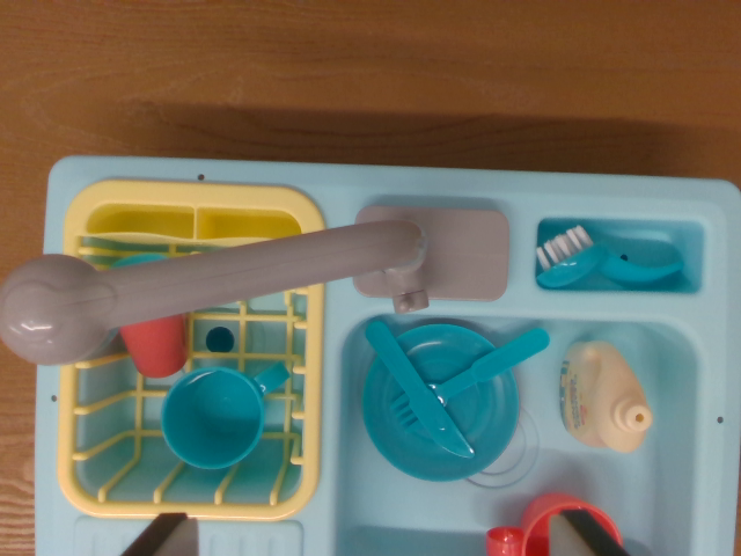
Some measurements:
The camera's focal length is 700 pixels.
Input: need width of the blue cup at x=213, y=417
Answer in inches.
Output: About 2.3 in.
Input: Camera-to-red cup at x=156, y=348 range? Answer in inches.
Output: About 16.1 in.
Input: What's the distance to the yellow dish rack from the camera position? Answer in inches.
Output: About 16.4 in.
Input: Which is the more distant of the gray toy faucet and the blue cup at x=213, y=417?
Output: The blue cup.
